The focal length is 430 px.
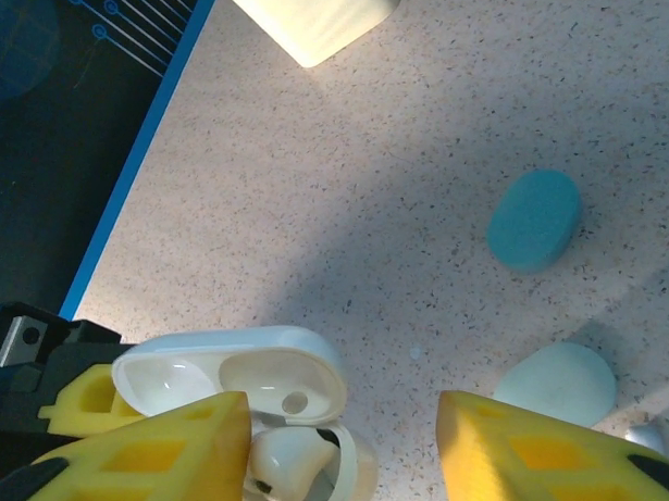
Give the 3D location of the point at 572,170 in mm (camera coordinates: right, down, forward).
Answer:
(144, -49, 255)

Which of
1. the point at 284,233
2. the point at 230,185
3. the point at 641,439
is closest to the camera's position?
the point at 641,439

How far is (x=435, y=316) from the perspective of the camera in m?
0.275

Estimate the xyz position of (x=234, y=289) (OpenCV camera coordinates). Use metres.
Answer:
(-0.092, 0.036, 0.390)

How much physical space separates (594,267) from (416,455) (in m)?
0.150

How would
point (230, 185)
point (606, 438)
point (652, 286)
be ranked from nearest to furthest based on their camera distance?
point (606, 438) < point (652, 286) < point (230, 185)

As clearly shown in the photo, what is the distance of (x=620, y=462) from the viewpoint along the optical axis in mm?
60

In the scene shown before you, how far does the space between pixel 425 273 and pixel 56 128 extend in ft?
1.712

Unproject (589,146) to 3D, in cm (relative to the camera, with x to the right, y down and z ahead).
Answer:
(15.3, -6.3, 25.4)

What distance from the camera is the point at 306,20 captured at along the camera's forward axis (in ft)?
1.233

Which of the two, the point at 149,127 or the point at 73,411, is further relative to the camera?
the point at 149,127

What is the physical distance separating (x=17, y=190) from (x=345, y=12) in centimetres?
45.4

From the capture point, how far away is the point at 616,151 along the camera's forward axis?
245mm

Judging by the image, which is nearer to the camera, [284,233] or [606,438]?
[606,438]

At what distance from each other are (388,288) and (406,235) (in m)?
0.040

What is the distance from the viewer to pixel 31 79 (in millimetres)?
515

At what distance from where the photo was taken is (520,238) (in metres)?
0.236

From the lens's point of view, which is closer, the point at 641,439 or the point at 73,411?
the point at 73,411

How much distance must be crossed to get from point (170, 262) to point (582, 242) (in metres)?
0.389

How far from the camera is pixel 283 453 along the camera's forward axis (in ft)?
0.291

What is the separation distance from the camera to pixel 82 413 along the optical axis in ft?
0.385

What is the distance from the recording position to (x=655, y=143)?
9.23 inches

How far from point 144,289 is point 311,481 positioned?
0.436 m
